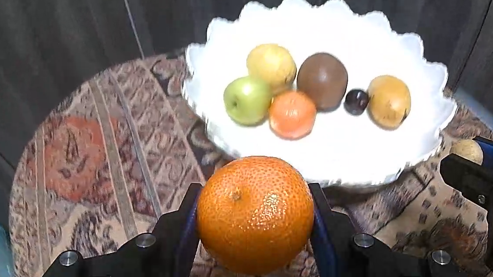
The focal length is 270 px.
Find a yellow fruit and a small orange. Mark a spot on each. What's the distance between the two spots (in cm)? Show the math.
Yellow fruit: pixel (271, 64), depth ≈ 27.6 cm
Small orange: pixel (292, 114), depth ≈ 24.8 cm
Offset in the image plane ≈ 5.7 cm
Depth offset = 27.6 - 24.8 = 2.8 cm
Straight-line distance = sqrt(offset in the image plane^2 + depth offset^2) = sqrt(5.7^2 + 2.8^2) = 6.4 cm
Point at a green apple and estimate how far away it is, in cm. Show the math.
Location: (247, 100)
Edge pixels: (240, 125), (252, 76)
Apparent size = sqrt((252 - 240)^2 + (125 - 76)^2) = 50 px
Real size ≈ 5.0 cm
Depth = focal length * real size / apparent size = 270 * 5.0 / 50 = 27.0 cm
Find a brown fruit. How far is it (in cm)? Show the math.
Location: (322, 80)
Edge pixels: (304, 60), (342, 99)
Apparent size = sqrt((342 - 304)^2 + (99 - 60)^2) = 54 px
Real size ≈ 5.7 cm
Depth = focal length * real size / apparent size = 270 * 5.7 / 54 = 28.5 cm
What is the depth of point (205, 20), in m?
0.50
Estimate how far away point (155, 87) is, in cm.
33.7
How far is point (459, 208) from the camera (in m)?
0.20
